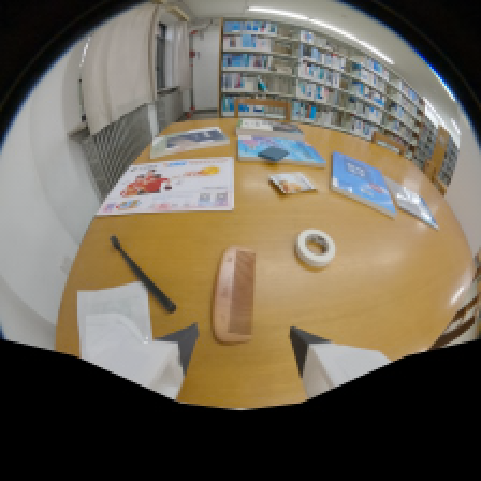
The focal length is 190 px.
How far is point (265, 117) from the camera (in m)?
2.08
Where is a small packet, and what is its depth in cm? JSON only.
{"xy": [290, 183], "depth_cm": 39.3}
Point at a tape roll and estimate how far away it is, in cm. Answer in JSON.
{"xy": [314, 248], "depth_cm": 29.1}
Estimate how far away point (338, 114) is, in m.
2.05
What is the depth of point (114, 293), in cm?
22.4
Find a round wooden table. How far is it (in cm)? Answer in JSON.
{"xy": [355, 290], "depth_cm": 24.0}
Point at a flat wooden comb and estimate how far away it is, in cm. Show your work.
Position in the image: (232, 293)
Opposite edges: (215, 294), (252, 296)
Size in pixels = sqrt((252 - 215)**2 + (296 - 294)**2) = 37 px
Actual size ~ 4.7 cm
Depth = focal length * actual size / size in pixels = 190 * 4.7 / 37 = 24.1 cm
